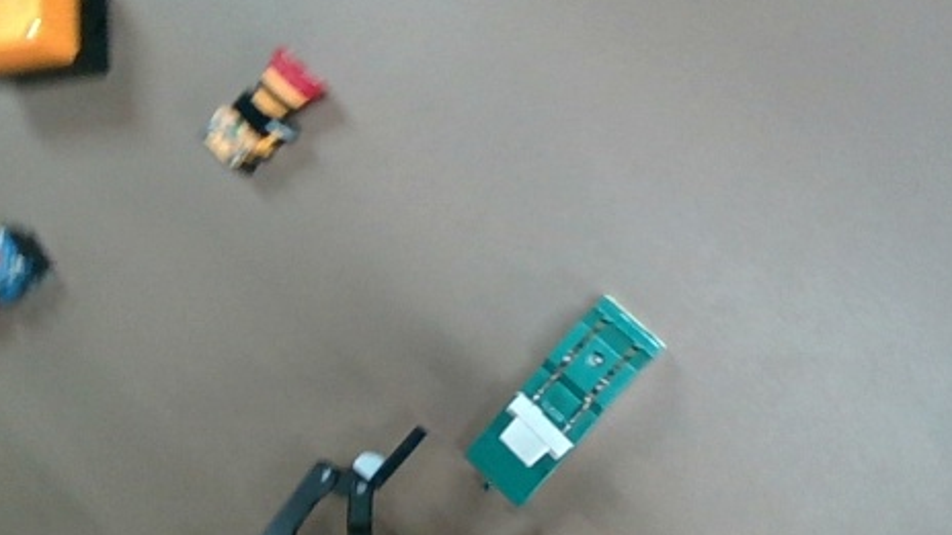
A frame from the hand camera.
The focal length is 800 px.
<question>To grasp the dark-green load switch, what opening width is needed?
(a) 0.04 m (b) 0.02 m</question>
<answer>a</answer>
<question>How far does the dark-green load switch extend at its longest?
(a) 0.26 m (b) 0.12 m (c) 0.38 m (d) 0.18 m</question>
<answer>b</answer>
